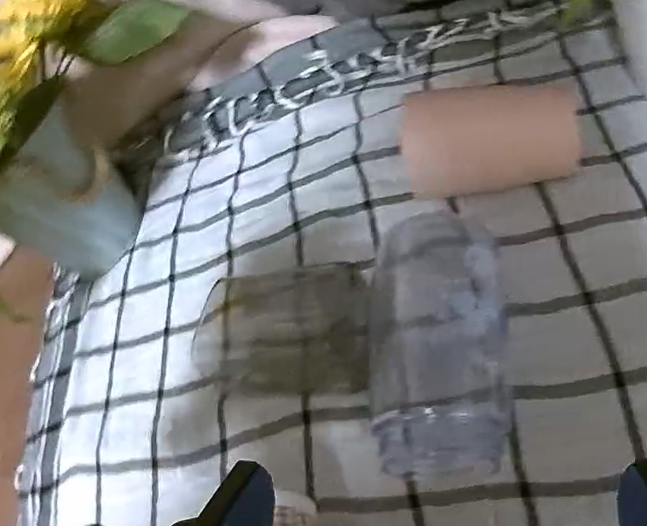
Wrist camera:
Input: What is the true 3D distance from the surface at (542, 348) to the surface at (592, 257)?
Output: 66 mm
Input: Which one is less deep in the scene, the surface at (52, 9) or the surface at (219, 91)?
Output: The surface at (52, 9)
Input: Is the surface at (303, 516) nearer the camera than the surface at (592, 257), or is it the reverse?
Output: The surface at (303, 516)
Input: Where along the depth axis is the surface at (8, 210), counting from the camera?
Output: 388 mm
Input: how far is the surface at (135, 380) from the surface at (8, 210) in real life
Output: 183 mm
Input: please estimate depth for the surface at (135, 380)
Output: 384 mm
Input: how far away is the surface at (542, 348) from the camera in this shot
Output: 257 mm
